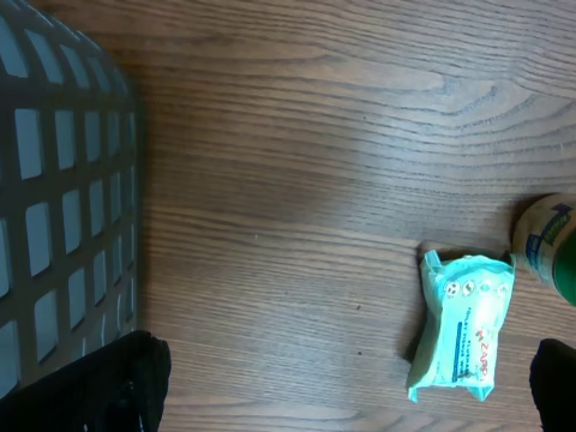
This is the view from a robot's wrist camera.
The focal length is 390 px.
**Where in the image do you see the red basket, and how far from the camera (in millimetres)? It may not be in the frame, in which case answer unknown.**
unknown

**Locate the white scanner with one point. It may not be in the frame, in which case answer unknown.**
unknown

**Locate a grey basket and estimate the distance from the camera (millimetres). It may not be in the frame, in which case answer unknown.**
(34, 180), 136 millimetres

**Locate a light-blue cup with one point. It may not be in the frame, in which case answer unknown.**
unknown

